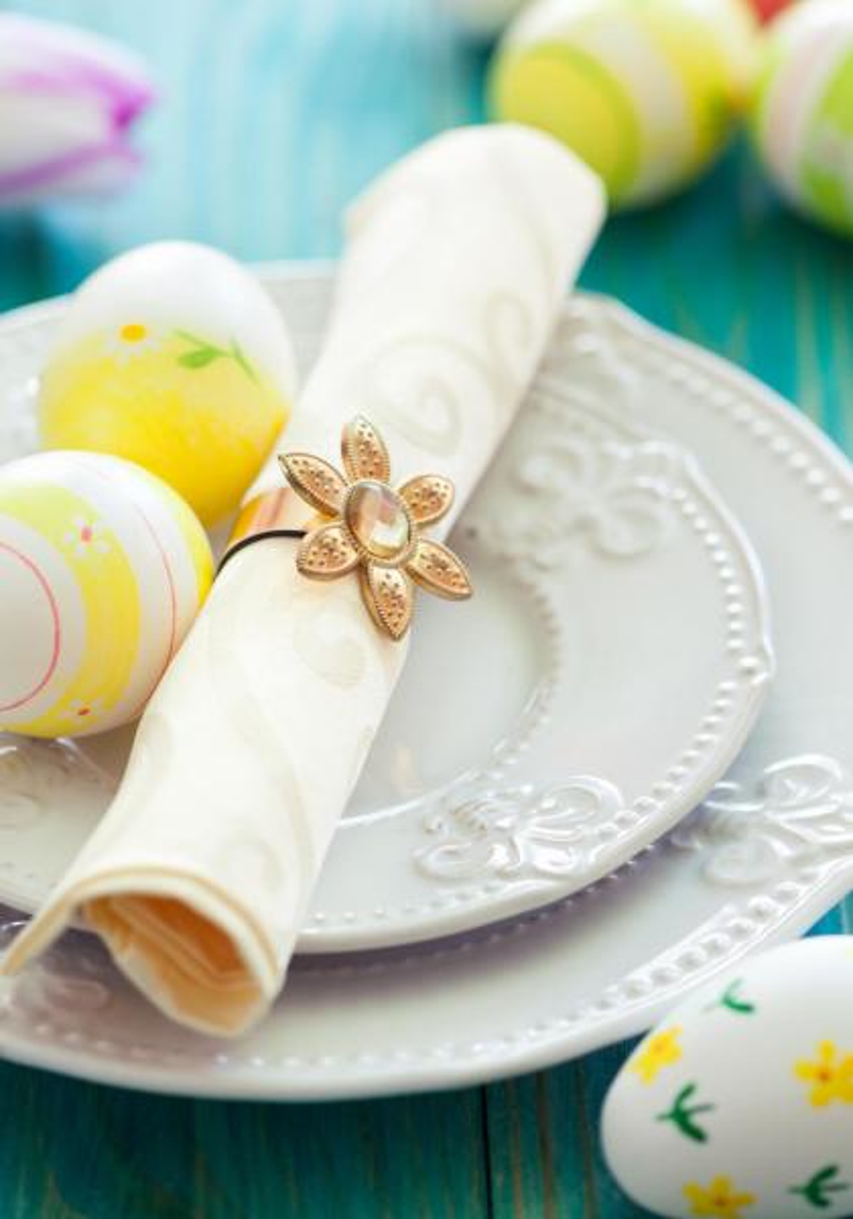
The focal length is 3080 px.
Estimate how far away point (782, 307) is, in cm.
74.0
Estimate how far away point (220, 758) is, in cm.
51.7
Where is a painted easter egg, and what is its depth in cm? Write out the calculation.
Position in the image: (173, 372)
Opposite edges: (94, 275), (254, 476)
Apparent size = sqrt((254 - 94)**2 + (476 - 275)**2) = 257 px
True size ~ 4.9 cm
Distance from the camera = focal length * true size / apparent size = 3080 * 4.9 / 257 = 58.7 cm
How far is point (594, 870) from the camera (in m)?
0.528
